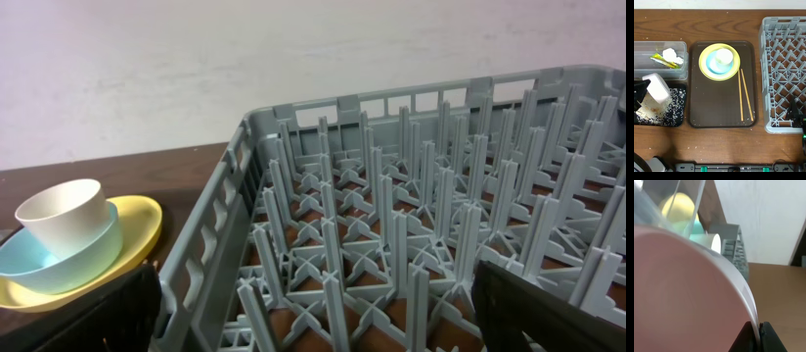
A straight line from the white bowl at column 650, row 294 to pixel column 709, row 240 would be 25 cm long.
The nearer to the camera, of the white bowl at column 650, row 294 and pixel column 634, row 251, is pixel column 634, row 251.
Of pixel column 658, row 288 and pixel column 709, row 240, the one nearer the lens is pixel column 658, row 288.
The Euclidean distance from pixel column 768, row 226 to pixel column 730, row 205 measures 21 cm.
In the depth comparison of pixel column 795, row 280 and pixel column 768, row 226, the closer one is pixel column 768, row 226.
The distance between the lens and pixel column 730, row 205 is 72 cm.
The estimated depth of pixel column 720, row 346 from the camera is 14 cm.
